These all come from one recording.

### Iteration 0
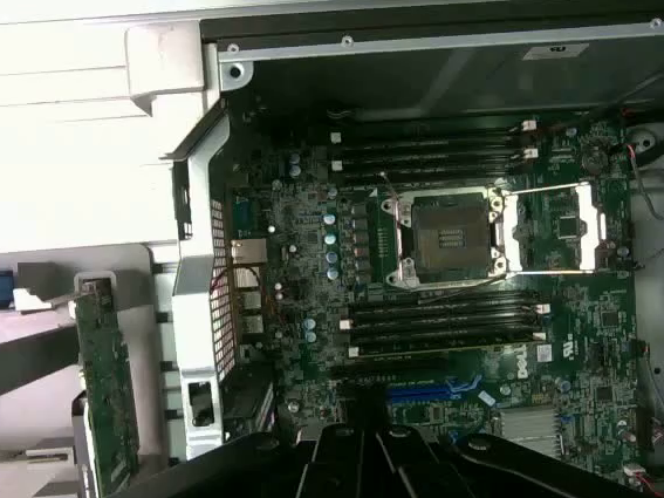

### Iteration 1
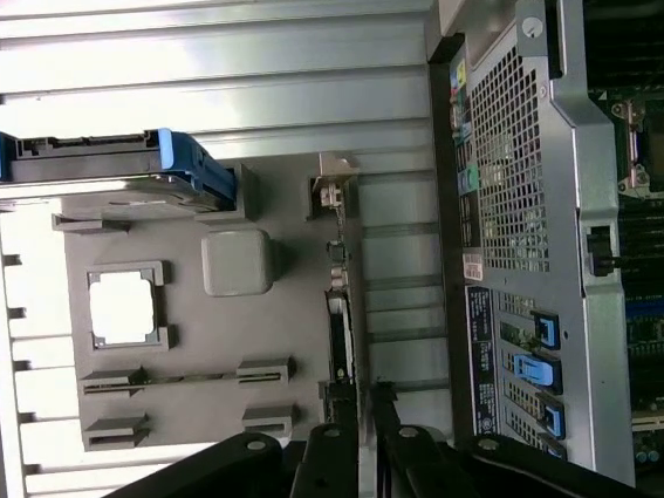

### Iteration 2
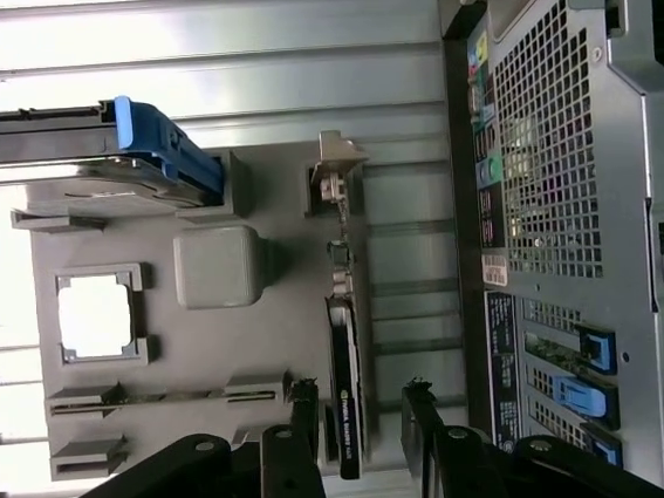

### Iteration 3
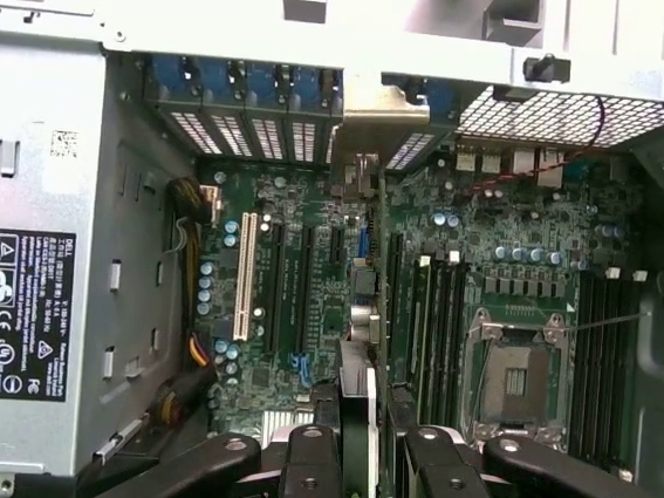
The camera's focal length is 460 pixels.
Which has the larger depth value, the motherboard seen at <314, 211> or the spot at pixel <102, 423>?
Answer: The motherboard seen at <314, 211>.
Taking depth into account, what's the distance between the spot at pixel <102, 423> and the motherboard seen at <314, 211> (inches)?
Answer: 7.3 in.
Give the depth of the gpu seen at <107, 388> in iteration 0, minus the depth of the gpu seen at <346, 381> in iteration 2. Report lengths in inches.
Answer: 3.2 in.
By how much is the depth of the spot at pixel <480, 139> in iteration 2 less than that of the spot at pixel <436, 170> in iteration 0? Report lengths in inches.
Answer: 2.8 in.
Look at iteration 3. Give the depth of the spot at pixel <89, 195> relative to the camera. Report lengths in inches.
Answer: 7.0 in.
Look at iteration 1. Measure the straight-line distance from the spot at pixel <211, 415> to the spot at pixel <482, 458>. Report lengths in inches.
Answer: 11.1 in.
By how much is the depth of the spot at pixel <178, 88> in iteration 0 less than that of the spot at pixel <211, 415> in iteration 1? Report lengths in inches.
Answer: 5.4 in.
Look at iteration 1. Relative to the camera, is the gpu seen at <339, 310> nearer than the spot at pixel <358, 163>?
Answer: Yes.
